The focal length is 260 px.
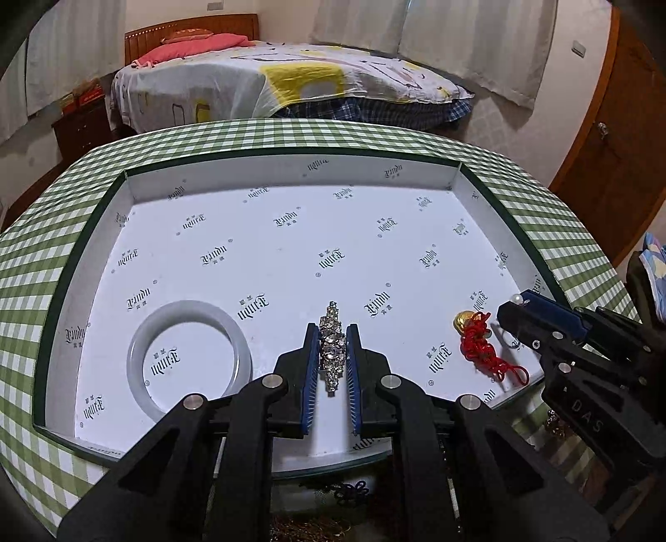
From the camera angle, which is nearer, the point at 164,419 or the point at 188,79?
the point at 164,419

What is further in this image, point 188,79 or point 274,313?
point 188,79

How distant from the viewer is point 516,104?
0.94 meters

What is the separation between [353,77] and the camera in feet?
1.58

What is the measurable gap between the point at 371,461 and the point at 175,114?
0.89m

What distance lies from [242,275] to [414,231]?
0.13m

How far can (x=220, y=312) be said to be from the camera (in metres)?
0.12

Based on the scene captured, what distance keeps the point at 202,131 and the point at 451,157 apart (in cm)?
41.0

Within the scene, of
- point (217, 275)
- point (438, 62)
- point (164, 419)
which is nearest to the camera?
point (164, 419)

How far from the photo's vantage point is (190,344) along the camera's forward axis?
0.12 metres

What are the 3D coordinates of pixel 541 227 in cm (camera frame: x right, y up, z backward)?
(27.5, 5.4, -25.1)

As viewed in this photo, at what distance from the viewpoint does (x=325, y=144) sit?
0.32 metres

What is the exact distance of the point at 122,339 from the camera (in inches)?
4.21

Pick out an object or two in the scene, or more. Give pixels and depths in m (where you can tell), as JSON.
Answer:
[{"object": "bed", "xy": [271, 84], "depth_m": 0.353}, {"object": "white jade bangle", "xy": [190, 359]}, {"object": "rhinestone brooch", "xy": [332, 346], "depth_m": 0.123}, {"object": "wooden door", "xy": [616, 146]}, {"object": "gold charm", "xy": [479, 340], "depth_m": 0.127}, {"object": "shallow white box lid", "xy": [291, 175], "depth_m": 0.207}]

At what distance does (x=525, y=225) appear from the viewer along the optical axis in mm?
244

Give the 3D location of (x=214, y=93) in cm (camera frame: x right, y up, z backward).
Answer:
(-25.8, 38.4, -42.1)

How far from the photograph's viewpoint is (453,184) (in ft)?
0.80

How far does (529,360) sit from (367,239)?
0.486ft
